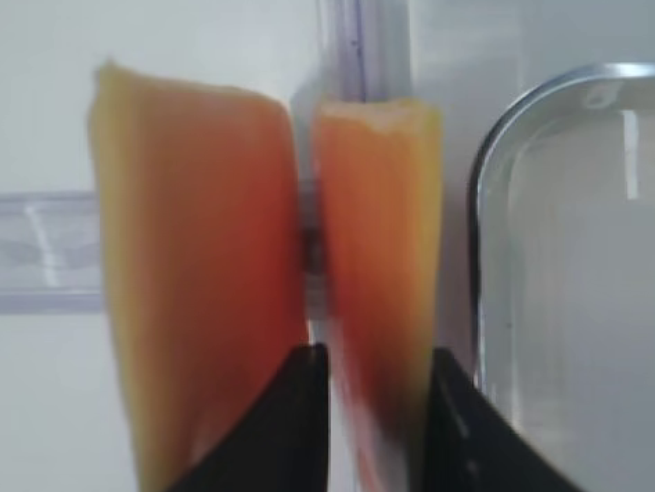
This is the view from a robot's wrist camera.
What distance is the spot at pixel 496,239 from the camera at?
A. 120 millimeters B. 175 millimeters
B. 175 millimeters
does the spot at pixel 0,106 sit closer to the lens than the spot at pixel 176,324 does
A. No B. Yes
A. No
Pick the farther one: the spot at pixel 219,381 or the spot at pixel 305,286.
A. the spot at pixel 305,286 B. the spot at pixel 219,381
A. the spot at pixel 305,286
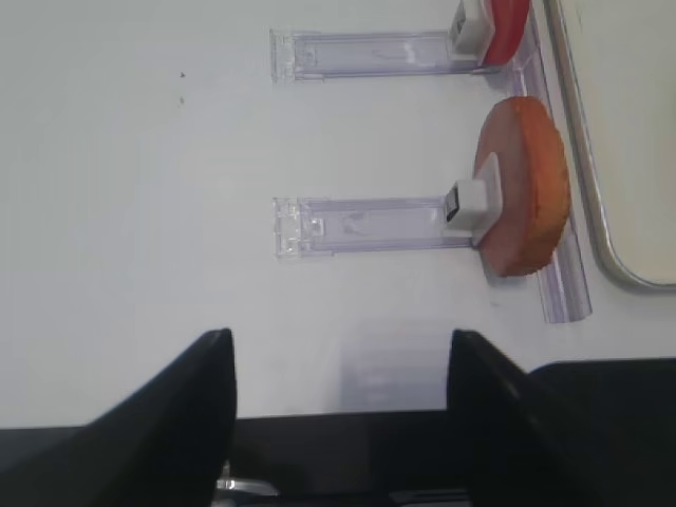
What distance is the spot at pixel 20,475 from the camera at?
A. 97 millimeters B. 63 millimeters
B. 63 millimeters
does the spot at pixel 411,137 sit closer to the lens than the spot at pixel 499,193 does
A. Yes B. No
B. No
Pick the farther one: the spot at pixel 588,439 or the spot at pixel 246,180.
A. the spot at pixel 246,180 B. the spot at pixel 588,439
A. the spot at pixel 246,180
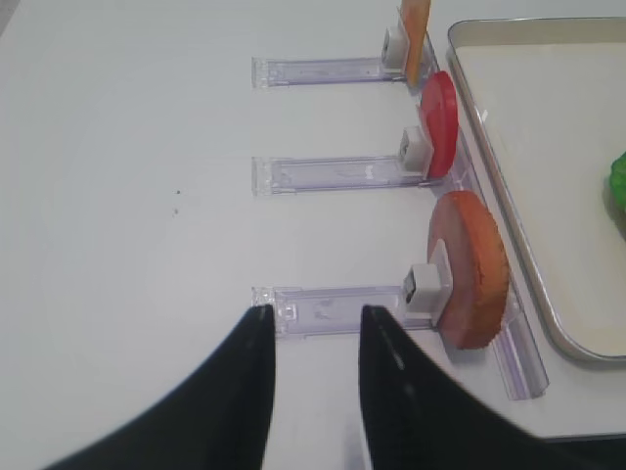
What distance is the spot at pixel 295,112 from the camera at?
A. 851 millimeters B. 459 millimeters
B. 459 millimeters
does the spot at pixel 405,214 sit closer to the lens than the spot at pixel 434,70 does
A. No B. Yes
B. Yes
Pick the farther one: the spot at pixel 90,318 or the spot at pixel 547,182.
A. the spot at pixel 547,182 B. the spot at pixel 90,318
A. the spot at pixel 547,182
